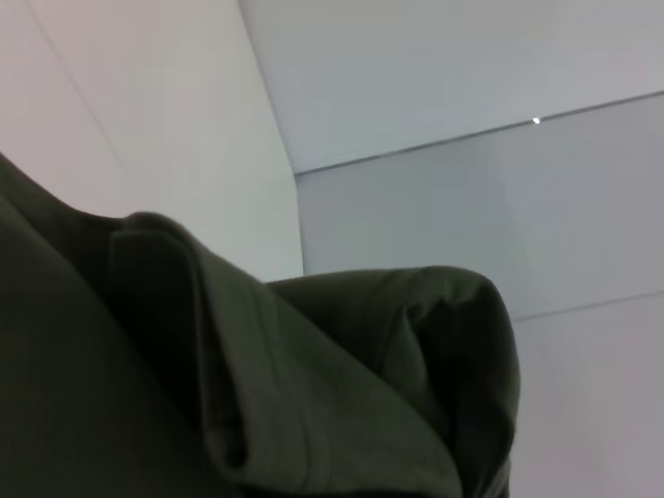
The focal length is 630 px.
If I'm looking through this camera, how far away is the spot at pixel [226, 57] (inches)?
28.7 inches
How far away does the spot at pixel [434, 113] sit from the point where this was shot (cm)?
106.3 centimeters
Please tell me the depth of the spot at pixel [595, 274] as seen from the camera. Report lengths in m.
0.895 meters
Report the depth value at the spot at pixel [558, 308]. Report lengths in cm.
87.4 centimeters
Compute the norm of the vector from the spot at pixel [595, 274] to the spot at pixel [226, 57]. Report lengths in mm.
578 millimeters
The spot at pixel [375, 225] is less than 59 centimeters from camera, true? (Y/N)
N
